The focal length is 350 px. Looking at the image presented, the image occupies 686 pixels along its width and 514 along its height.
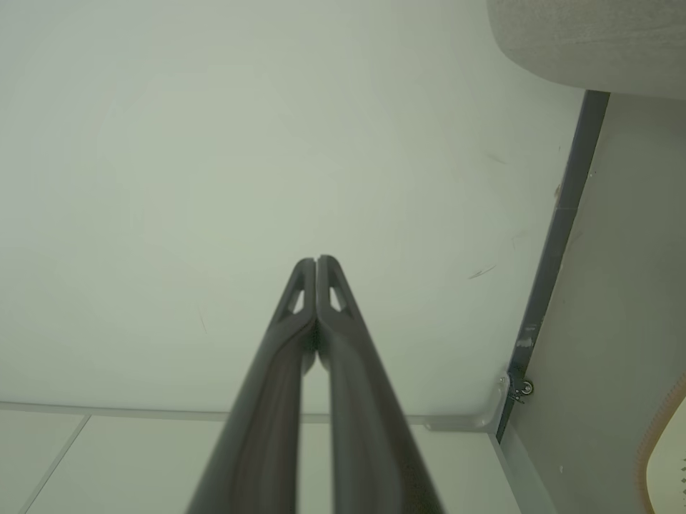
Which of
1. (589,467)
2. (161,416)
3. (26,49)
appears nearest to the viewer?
(26,49)

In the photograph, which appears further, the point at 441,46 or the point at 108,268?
the point at 108,268

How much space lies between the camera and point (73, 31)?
23.64 inches

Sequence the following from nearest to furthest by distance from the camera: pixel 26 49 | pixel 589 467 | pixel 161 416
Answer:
pixel 26 49 < pixel 589 467 < pixel 161 416

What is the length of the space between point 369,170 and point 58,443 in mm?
1196

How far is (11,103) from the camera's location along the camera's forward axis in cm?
64.1

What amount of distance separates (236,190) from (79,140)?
342 mm

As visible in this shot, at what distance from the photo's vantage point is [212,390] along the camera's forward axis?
1.030 metres

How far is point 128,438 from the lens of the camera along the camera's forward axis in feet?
3.137

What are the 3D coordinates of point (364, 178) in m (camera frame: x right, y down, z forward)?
(0.042, -0.169, 0.784)

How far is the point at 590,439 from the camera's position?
30.62 inches

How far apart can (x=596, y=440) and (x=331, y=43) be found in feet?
3.180

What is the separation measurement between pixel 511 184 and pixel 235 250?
0.637m

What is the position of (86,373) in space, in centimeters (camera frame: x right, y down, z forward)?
(-80.3, 36.2, 97.5)

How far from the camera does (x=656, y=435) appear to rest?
0.444m

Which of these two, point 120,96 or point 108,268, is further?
point 108,268

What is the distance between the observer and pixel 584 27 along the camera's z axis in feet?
1.019

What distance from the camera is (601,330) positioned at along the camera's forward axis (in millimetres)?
765

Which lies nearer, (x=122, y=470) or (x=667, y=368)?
(x=667, y=368)

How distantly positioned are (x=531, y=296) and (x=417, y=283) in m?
0.294

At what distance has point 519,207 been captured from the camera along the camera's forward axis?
0.836m

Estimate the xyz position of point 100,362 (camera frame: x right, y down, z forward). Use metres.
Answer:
(-0.739, 0.319, 0.957)

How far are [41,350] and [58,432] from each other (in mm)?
273
